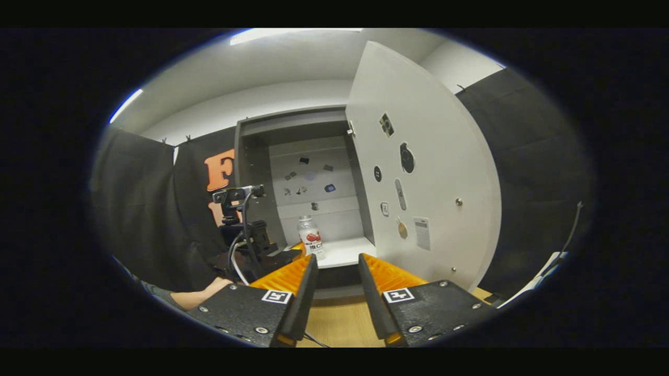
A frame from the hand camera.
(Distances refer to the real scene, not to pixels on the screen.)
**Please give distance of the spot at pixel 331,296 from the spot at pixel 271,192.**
622 millimeters.

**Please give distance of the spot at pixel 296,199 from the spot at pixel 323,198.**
142 millimeters.

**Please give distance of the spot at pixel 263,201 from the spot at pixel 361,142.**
463 millimeters.

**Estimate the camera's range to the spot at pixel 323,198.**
864 millimeters.

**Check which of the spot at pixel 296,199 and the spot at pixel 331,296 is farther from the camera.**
The spot at pixel 296,199.

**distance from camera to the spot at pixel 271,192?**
766 millimeters.

